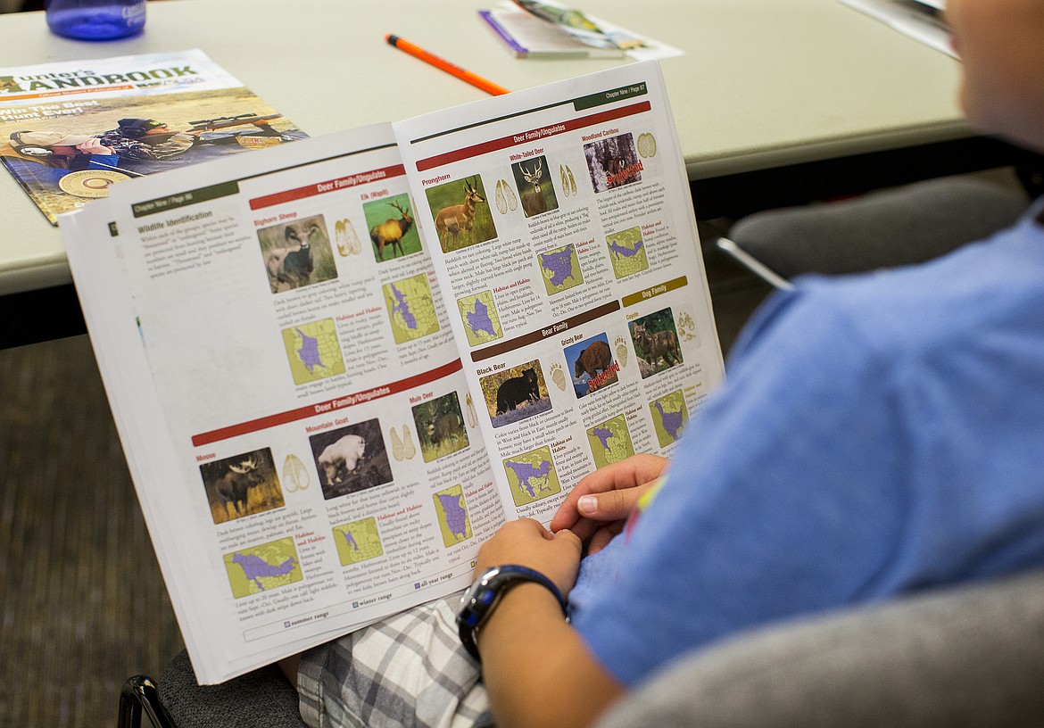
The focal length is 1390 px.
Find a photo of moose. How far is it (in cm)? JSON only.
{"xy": [241, 484], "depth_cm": 81.4}
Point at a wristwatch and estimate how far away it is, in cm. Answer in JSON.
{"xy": [491, 598], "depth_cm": 78.9}
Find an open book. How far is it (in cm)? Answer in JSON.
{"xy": [389, 349], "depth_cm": 84.8}
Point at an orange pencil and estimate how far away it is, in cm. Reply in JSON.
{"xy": [446, 66], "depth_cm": 112.8}
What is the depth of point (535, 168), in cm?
90.2
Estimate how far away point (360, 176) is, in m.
0.843
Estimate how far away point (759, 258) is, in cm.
124.0
